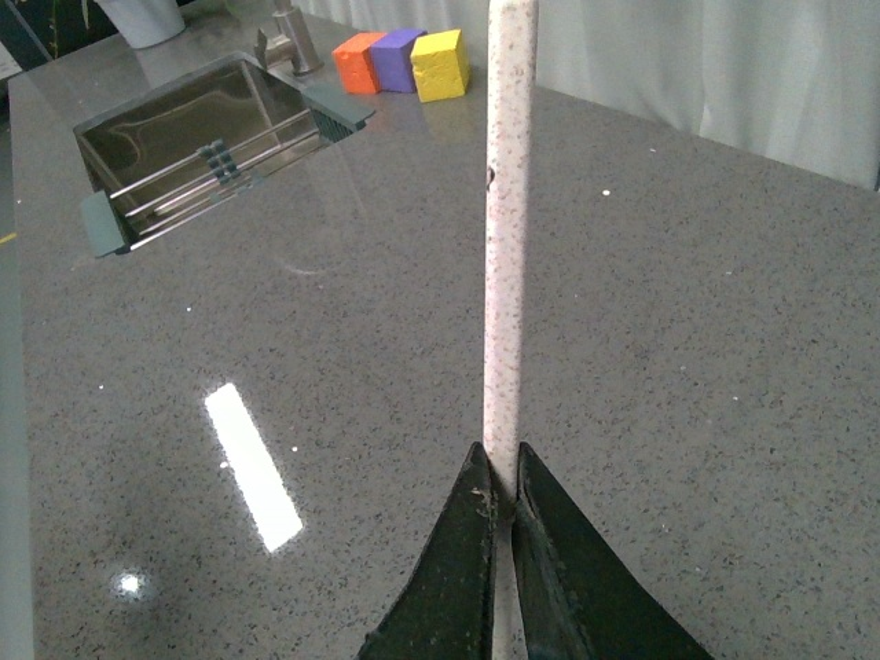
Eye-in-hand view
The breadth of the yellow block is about seven centimetres.
